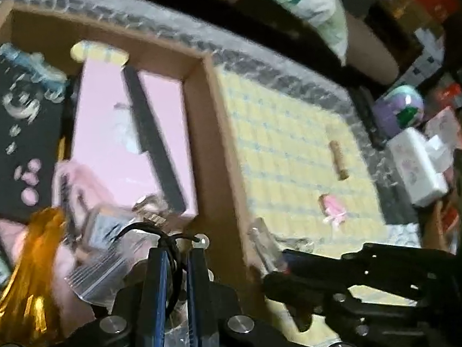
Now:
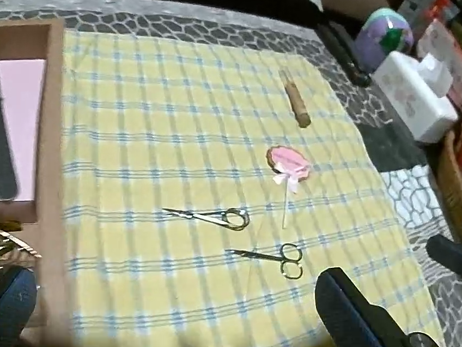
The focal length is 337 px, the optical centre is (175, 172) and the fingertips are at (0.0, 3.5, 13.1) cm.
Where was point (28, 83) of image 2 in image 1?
[172, 103]
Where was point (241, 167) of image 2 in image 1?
[303, 207]
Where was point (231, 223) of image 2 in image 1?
[300, 250]
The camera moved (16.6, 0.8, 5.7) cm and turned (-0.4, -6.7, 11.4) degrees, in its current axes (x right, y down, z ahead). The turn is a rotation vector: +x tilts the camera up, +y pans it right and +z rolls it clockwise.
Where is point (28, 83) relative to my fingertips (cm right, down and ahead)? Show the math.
Same point in image 1: (172, 103)
Lens distortion: too large to triangulate
Depth ≈ 29.8 cm
Right of the camera ≈ -14.3 cm
Down from the camera ≈ -8.6 cm
From the fingertips = (right, down, depth) − fingertips = (-14.3, -8.6, 29.8) − (0.0, 3.5, 13.1) = (-14.3, -12.1, 16.7) cm
Between the fingers? no
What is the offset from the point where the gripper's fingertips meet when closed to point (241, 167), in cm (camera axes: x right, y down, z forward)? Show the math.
Same point in image 1: (303, 207)
Lens distortion: too large to triangulate
Depth ≈ 36.3 cm
Right of the camera = (x − centre x) × depth / focal length = (241 − 175) × 36.3 / 337 = 7.1 cm
Down from the camera = (y − centre y) × depth / focal length = (167 − 172) × 36.3 / 337 = -0.5 cm
From the fingertips = (right, down, depth) − fingertips = (7.1, -0.5, 36.3) − (0.0, 3.5, 13.1) = (7.1, -4.0, 23.2) cm
Between the fingers? no
